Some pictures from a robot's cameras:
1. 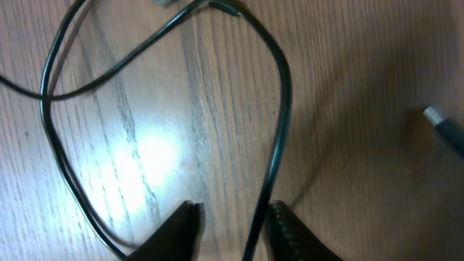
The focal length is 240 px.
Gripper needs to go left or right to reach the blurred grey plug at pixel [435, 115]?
right
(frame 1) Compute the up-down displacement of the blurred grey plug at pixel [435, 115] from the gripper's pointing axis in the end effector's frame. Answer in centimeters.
up by 0.7
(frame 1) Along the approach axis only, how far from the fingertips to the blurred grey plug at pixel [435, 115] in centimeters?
8.8
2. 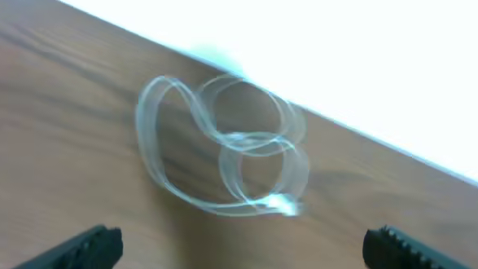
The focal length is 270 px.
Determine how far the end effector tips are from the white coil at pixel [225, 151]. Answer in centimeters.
22.0
